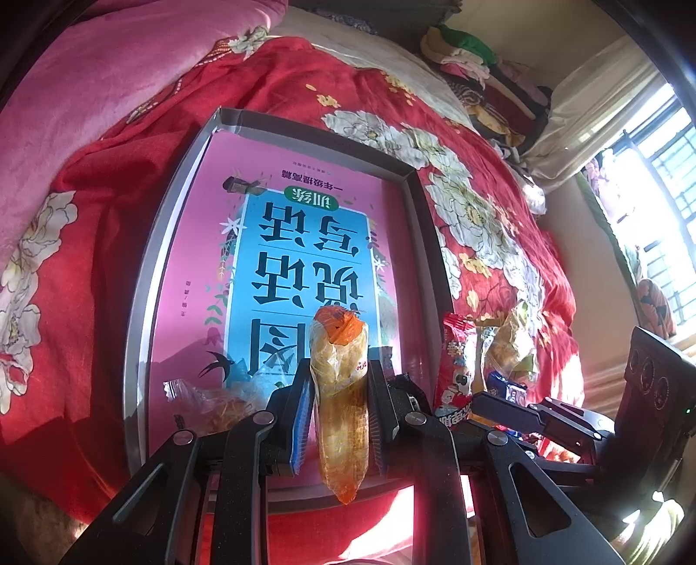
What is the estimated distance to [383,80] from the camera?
440 mm

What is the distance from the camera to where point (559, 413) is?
140 mm

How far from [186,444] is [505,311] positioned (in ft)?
1.104

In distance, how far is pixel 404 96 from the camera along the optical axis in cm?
43.9

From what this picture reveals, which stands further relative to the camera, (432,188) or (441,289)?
(432,188)

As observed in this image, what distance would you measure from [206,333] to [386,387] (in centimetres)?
11.4

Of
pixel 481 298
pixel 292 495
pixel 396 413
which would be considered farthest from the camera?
pixel 481 298

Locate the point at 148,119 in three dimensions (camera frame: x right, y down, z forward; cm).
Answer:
(-19.3, -17.8, 16.9)

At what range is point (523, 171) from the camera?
115.9 cm

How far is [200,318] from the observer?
0.495ft

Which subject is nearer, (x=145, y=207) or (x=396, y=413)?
(x=396, y=413)

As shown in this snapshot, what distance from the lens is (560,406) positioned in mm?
146

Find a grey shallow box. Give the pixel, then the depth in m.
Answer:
(147, 261), 0.124 m

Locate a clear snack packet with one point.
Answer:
(212, 402)

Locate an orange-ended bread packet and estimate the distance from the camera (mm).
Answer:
(341, 391), 103 mm

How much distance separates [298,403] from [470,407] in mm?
135

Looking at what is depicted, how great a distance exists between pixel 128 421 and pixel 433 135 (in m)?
0.580

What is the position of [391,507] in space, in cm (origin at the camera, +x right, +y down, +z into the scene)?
(3.8, 16.2, 15.8)

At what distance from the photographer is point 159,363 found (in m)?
0.129

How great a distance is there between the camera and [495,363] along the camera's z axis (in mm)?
253
